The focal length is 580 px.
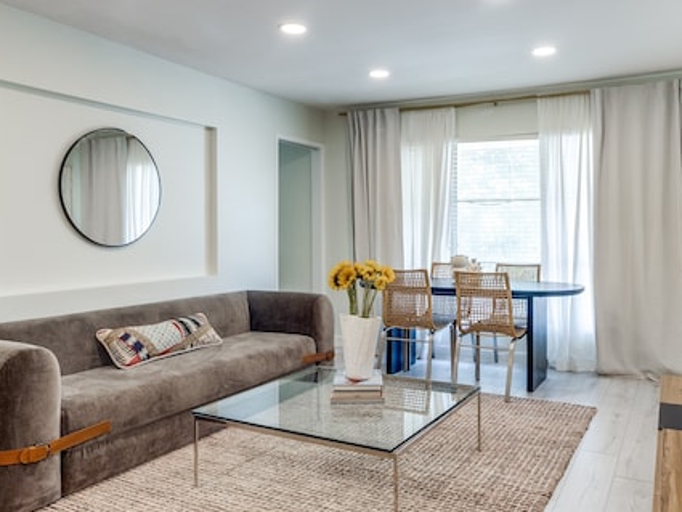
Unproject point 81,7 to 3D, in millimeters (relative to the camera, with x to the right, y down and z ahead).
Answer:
(-1395, -1340, 3147)

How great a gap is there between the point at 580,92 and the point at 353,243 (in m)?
2.51

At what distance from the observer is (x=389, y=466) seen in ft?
9.61

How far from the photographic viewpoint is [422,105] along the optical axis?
549 cm

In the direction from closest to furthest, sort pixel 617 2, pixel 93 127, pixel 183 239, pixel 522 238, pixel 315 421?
pixel 315 421 → pixel 617 2 → pixel 93 127 → pixel 183 239 → pixel 522 238

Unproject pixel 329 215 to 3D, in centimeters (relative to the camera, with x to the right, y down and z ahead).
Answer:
(-11, -42, 603)

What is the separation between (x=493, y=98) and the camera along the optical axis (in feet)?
17.0

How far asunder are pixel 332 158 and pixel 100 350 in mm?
3280

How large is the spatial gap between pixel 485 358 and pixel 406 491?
278cm

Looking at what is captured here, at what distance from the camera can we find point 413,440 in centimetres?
228

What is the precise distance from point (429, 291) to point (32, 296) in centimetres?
259

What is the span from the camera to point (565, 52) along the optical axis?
390 centimetres

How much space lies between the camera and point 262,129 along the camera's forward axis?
16.7ft

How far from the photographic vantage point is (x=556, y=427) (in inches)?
134

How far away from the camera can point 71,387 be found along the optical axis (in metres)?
2.90

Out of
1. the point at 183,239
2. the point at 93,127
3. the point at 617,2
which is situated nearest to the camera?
the point at 617,2

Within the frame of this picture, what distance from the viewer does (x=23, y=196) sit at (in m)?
3.32

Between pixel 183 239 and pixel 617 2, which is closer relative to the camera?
pixel 617 2

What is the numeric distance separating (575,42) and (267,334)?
2.93 metres

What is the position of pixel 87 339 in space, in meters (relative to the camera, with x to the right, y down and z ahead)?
(-1.44, 0.47, 3.38)

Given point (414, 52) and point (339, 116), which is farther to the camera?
point (339, 116)

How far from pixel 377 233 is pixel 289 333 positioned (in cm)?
169

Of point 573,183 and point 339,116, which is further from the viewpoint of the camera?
point 339,116
